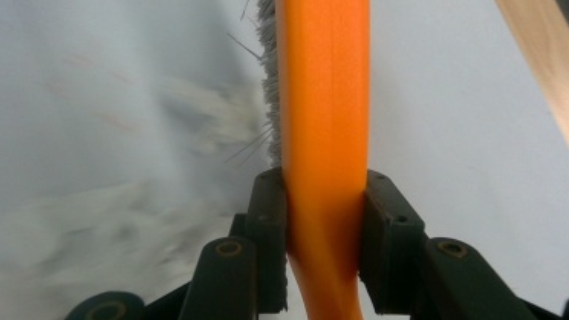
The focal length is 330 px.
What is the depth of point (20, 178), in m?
0.152
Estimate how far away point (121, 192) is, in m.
0.161
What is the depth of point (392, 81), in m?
0.214
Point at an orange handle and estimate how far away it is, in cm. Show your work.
Location: (323, 20)
Endpoints: (285, 177), (365, 176)
Size in pixels = √((365 − 285)² + (177 − 176)²) = 80 px
Physical size ≈ 2.1 cm
Distance from the camera = focal length × physical size ÷ size in pixels = 330 × 2.1 ÷ 80 = 8.7 cm
